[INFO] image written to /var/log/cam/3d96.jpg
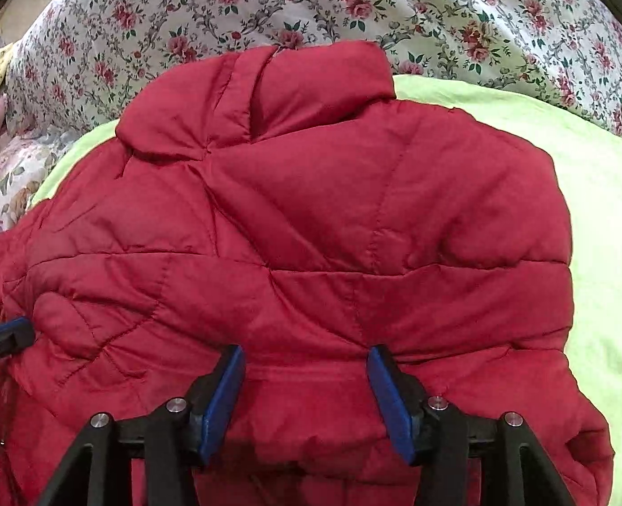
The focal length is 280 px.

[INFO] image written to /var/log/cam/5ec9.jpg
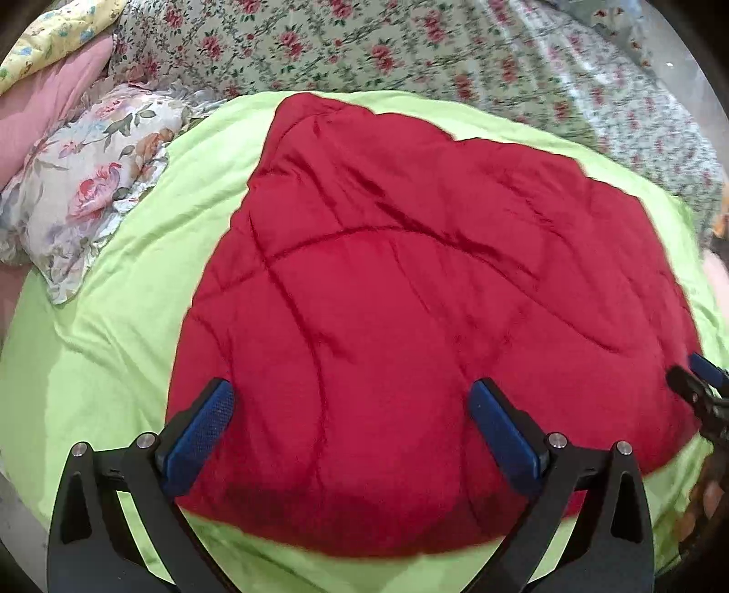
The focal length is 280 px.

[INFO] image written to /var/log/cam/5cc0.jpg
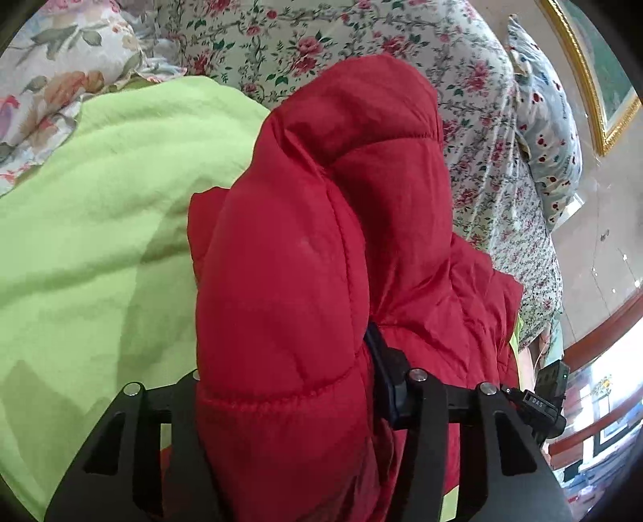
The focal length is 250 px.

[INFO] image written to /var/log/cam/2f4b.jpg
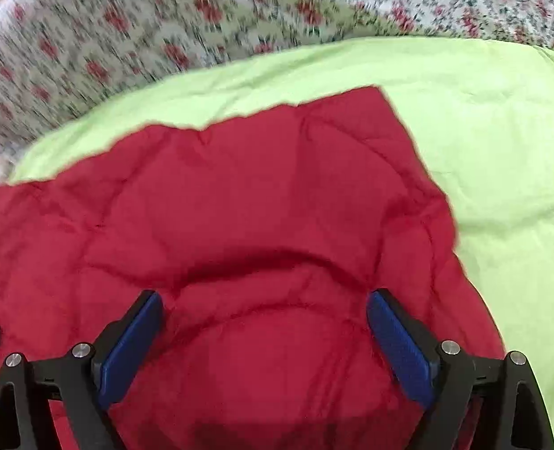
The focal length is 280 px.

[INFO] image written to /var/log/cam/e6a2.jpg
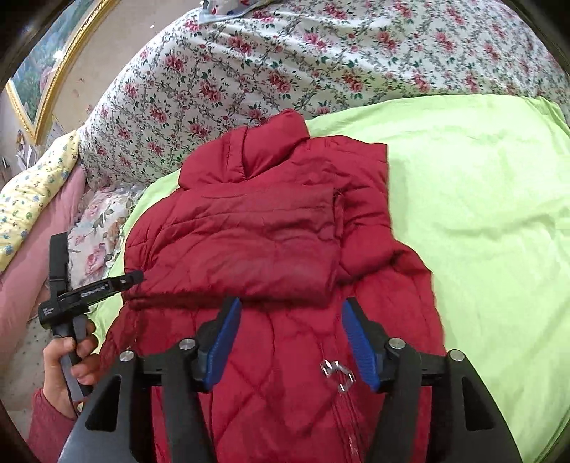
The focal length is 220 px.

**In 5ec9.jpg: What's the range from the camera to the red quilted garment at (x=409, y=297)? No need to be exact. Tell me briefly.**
Maybe 0.12m.

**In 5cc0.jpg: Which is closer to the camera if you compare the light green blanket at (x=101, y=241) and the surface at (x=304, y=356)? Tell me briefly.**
The surface at (x=304, y=356), by the look of it.

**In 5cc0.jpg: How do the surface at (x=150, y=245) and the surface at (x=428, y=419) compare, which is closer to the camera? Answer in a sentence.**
The surface at (x=428, y=419) is nearer the lens.

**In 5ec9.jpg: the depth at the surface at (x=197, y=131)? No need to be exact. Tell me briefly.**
Around 0.33m.

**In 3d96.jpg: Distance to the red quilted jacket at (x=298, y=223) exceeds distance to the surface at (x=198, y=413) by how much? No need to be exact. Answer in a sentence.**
The red quilted jacket at (x=298, y=223) sits 0.06m further back.

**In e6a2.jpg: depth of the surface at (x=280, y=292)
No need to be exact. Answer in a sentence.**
The surface at (x=280, y=292) sits about 0.19m away.

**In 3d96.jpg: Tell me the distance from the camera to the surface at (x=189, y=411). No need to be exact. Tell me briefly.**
Depth: 0.07m.

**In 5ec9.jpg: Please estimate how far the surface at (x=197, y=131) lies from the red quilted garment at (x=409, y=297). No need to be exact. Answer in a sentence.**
They're about 0.42m apart.

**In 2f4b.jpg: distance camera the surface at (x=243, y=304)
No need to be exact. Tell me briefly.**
Roughly 0.11m.

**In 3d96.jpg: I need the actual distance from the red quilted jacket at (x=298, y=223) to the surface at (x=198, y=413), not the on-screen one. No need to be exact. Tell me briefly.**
About 0.09m apart.

